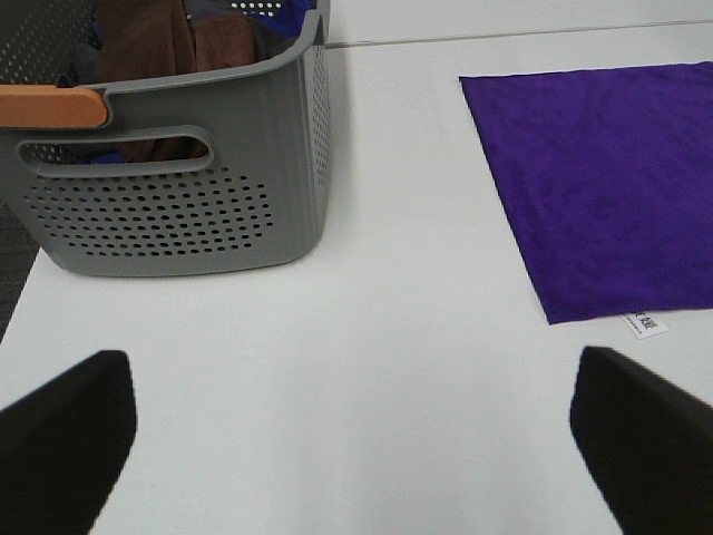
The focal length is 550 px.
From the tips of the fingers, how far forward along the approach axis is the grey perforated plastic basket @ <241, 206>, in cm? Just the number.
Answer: 28.7
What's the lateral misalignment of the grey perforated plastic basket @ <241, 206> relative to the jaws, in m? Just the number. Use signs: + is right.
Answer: -0.079
